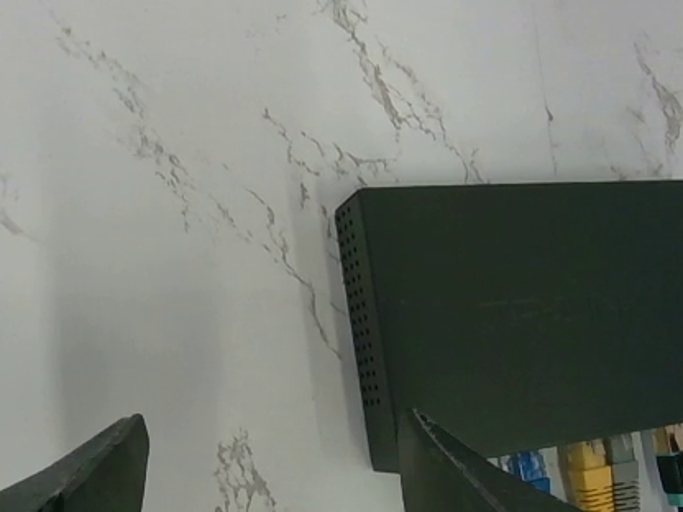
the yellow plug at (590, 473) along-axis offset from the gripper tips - 4.0 centimetres
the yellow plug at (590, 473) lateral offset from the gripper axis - right 12.2 centimetres
